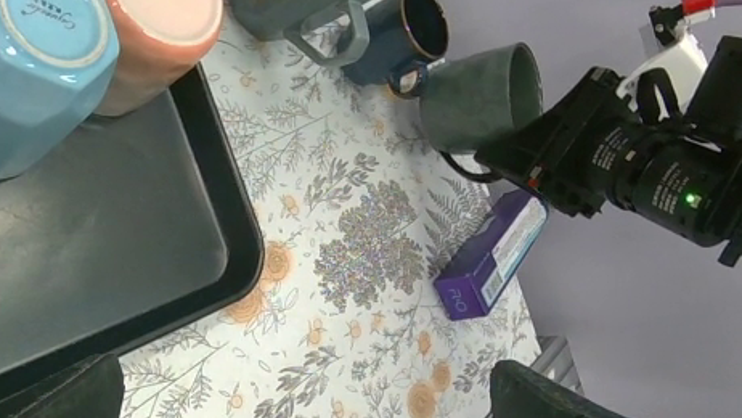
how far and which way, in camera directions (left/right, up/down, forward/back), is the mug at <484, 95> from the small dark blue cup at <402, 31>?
72 mm right, 42 mm down and 28 mm forward

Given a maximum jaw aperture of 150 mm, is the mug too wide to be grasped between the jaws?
no

